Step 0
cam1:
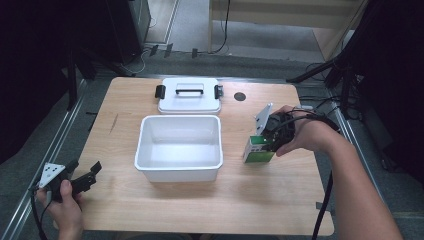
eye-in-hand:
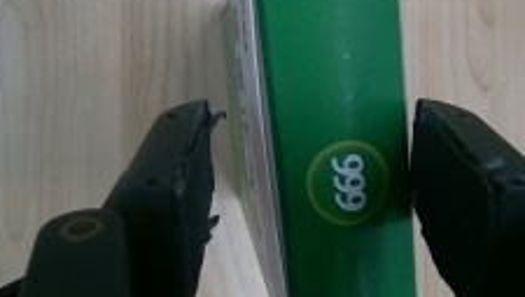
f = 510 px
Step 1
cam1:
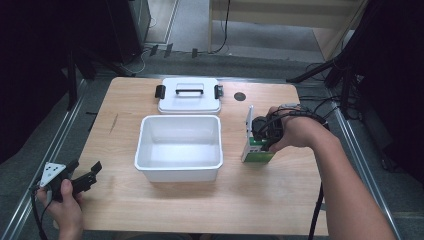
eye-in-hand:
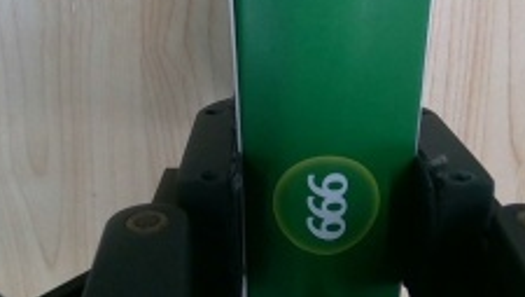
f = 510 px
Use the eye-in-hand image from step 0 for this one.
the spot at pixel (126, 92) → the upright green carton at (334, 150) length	15.1 cm
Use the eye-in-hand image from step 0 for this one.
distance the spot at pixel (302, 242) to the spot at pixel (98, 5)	16.2 cm
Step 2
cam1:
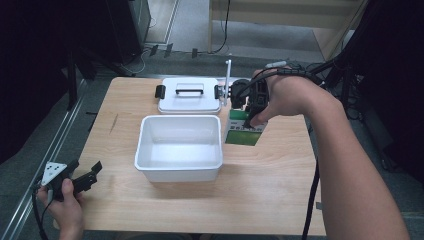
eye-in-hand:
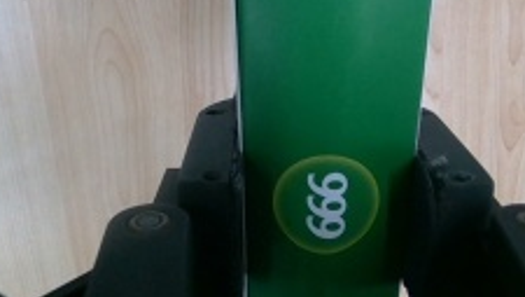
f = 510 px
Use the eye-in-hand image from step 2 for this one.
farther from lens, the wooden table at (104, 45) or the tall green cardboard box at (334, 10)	the wooden table
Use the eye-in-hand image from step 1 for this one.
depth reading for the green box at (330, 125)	8.3 cm
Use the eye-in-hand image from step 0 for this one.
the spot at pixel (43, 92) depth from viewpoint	22.1 cm
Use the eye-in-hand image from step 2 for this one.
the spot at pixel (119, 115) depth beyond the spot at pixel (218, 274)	26.2 cm
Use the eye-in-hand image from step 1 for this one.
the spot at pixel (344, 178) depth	8.6 cm
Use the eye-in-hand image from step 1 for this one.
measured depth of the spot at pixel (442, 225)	7.9 cm
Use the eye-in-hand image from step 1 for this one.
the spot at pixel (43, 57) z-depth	20.9 cm
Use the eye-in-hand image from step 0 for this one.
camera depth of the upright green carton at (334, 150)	9.7 cm
